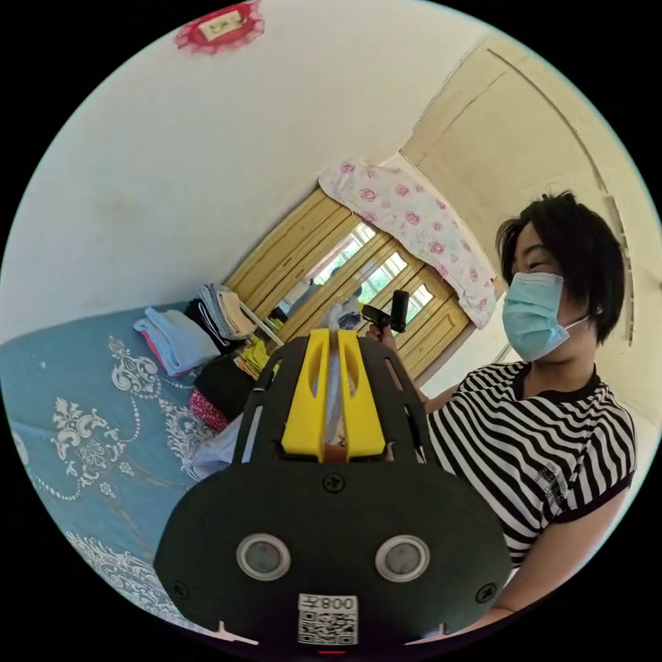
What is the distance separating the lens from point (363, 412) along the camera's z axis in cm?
7.4

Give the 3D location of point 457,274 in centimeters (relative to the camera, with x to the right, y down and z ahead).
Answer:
(123.8, -63.1, 167.2)

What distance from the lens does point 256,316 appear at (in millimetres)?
1678

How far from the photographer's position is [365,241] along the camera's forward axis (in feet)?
5.629

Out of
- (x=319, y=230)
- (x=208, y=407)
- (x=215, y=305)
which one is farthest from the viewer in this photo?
(x=319, y=230)

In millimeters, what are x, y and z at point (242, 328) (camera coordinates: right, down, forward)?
(-642, -61, 1253)

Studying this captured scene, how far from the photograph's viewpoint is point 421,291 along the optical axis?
6.112ft

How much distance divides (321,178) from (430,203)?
1162 mm

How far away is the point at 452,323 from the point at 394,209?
4.455 feet

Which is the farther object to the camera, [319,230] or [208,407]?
[319,230]

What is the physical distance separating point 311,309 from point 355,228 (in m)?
0.887

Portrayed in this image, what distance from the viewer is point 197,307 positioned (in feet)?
3.692

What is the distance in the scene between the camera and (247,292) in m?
1.639

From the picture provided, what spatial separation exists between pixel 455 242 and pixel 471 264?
0.962 ft

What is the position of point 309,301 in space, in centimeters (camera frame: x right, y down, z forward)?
(-23.7, -34.3, 180.2)

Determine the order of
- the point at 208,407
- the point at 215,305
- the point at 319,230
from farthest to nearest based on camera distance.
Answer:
the point at 319,230 → the point at 215,305 → the point at 208,407

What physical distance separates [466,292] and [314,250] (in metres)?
1.588

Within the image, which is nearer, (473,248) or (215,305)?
(215,305)

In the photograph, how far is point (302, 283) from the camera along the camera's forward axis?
68.71 inches

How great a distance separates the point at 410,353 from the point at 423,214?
145.7 centimetres

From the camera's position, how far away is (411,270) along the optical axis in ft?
5.905

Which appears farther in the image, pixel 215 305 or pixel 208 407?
pixel 215 305

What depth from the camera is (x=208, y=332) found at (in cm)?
113.4
